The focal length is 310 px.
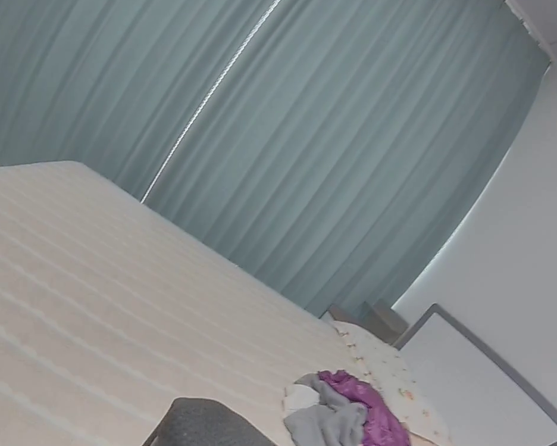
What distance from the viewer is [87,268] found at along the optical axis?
593mm

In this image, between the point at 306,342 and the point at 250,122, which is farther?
the point at 250,122

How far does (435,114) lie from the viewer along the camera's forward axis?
5.918 ft

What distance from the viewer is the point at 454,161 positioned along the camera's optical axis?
1893mm

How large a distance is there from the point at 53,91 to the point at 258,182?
4.225 ft

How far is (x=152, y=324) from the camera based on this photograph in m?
0.59

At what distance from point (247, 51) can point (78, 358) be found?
1.63 metres

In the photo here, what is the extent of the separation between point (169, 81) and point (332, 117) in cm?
89.1

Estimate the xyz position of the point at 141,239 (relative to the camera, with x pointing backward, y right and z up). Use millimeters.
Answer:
(-957, -450, -47)

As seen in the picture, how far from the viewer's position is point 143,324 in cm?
56.8

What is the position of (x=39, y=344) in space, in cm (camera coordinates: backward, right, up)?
(-33.7, -34.1, -17.2)

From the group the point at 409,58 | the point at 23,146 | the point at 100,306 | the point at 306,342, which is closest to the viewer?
the point at 100,306

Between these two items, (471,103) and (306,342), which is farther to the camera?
(471,103)

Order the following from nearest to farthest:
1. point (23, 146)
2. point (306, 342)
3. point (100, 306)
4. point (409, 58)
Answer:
point (100, 306) → point (306, 342) → point (23, 146) → point (409, 58)

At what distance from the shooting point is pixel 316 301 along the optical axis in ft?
6.38

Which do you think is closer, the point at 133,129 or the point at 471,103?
the point at 133,129

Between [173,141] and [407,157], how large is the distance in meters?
1.34

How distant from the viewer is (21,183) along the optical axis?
700mm

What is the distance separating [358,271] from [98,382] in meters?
1.77

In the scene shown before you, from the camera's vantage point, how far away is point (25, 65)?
1314 millimetres

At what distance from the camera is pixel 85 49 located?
54.42 inches

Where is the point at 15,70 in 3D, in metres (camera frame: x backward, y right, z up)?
(-1.305, -1.460, 0.964)

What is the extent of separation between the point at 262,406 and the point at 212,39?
167.0cm
